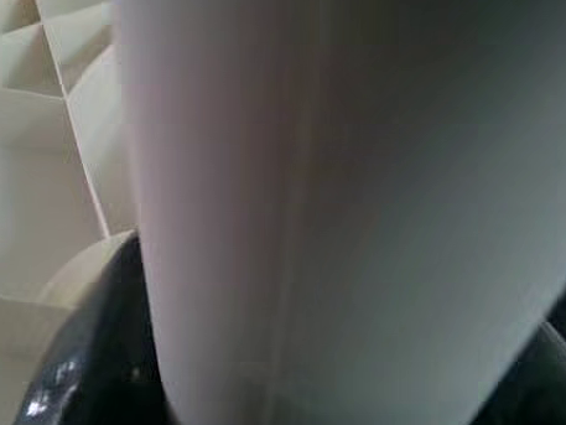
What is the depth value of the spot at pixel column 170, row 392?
Around 6.2 centimetres.
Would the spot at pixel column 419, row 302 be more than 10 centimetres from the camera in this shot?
No.
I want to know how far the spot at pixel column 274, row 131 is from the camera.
Close to 4.7 centimetres.
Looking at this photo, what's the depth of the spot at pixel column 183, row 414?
Somewhere near 6.1 centimetres.
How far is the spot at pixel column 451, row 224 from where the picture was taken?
5.1 centimetres or so.
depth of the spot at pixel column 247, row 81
That's 4.5 centimetres.
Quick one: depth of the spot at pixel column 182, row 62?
Depth: 4.7 centimetres.
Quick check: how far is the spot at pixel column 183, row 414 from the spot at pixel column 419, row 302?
Straight line: 3.1 centimetres.
